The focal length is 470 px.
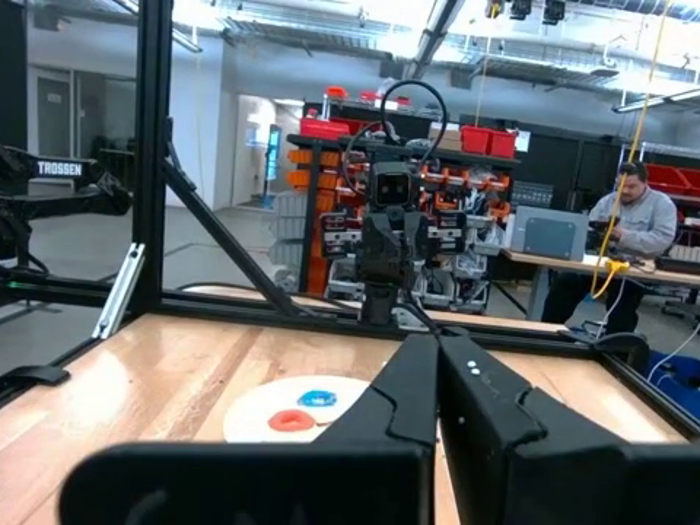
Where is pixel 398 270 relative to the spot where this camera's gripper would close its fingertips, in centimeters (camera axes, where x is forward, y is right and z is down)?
(59.3, 5.4, -0.7)

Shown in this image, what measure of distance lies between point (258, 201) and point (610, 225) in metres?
3.622

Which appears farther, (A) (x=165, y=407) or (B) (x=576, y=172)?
(B) (x=576, y=172)

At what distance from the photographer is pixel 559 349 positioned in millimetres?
721

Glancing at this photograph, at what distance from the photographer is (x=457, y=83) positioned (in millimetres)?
4349

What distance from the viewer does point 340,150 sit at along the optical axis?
2346 mm

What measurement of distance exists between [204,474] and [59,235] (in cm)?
431.1

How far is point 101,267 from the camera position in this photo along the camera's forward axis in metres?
3.110

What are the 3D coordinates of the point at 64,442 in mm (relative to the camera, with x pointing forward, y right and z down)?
(414, -238, 151)

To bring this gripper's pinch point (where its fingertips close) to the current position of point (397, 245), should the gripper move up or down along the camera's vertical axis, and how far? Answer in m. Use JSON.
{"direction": "up", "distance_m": 0.038}

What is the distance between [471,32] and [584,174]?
1605mm

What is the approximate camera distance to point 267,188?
16.191ft

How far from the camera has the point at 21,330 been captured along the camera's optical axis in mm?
2508

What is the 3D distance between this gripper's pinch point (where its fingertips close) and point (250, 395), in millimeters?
424

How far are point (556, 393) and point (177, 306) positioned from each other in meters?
0.556

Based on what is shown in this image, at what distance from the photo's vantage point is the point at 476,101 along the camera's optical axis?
14.161ft

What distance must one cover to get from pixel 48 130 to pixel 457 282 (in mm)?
3903

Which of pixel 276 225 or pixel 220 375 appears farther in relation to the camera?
pixel 276 225

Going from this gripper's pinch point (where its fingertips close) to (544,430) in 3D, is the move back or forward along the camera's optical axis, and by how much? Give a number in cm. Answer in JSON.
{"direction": "back", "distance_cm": 5.0}

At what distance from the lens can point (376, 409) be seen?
6.7 cm

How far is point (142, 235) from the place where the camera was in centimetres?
70.1

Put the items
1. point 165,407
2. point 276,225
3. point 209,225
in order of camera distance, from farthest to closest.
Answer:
1. point 276,225
2. point 209,225
3. point 165,407

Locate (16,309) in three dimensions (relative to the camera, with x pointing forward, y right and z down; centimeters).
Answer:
(270.7, -179.9, 25.8)

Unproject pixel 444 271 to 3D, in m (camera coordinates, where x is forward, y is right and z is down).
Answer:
(2.169, 0.439, 0.044)

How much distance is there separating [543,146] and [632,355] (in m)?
3.187

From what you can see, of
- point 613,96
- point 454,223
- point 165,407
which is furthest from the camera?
point 613,96
